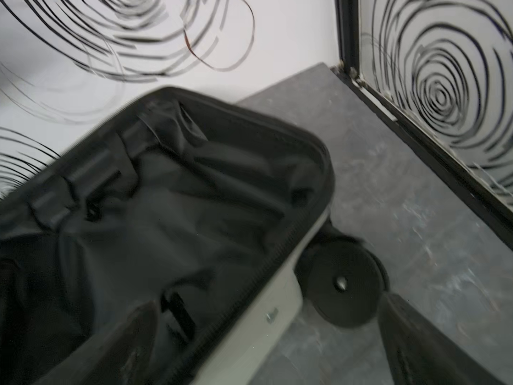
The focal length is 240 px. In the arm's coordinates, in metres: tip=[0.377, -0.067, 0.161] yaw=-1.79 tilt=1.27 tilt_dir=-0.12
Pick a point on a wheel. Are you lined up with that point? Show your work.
Wheel: at (342, 284)
Spot straight below the gripper: (325, 368)
Error right in the image: about 0.027 m
Error up in the image: about 0.039 m
Image right, in the arm's axes = (cos(yaw), sin(yaw)) = (cos(-1.79), sin(-1.79)) = (-0.217, -0.976)
Image up, in the arm's axes = (-sin(yaw), cos(yaw)) = (0.976, -0.217)
Move = error right * image right + error up * image up = 0.027 * (-0.217, -0.976) + 0.039 * (0.976, -0.217) = (0.032, -0.035) m
Target = tip + move = (0.377, -0.067) + (0.032, -0.035) = (0.409, -0.102) m
Length of the move = sqrt(0.032^2 + (-0.035)^2) = 0.047 m
Lined up (within 0.02 m)? 0.047 >= 0.02, so no
